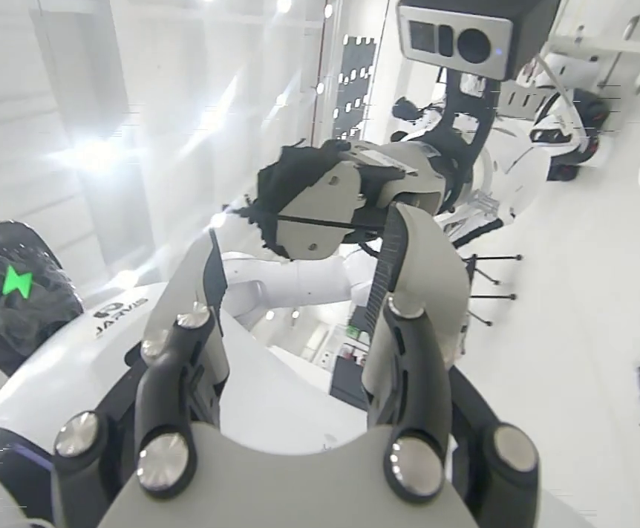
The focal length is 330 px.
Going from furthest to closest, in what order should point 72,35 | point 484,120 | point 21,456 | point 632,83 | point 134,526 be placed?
point 72,35 > point 632,83 > point 21,456 > point 484,120 > point 134,526

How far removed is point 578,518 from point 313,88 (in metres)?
8.27

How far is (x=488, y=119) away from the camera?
0.21 meters

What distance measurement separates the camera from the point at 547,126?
2.32 m

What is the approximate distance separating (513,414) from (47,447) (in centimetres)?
282.0

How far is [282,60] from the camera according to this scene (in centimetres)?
617.1

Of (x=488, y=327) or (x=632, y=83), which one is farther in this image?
(x=488, y=327)

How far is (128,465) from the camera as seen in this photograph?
0.07 meters

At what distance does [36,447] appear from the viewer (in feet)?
1.03

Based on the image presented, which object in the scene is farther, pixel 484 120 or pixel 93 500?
pixel 484 120

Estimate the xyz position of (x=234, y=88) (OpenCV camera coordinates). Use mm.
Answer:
(-1510, -3128, 5406)

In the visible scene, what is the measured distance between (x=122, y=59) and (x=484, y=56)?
16.577 feet

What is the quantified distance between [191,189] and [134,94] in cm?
175.0

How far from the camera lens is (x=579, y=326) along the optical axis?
2.02 meters

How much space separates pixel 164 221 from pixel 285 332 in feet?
10.75

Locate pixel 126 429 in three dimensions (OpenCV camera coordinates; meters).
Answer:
(-0.042, 0.035, 0.071)

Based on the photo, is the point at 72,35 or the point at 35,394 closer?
the point at 35,394

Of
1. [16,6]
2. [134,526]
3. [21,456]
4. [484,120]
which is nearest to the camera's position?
[134,526]

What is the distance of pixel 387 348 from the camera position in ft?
0.29

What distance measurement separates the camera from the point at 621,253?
182.4cm

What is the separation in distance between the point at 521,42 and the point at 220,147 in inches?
244.17

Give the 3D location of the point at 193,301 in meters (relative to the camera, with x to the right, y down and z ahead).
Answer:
(-0.038, 0.011, 0.097)

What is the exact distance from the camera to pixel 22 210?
344.8 cm
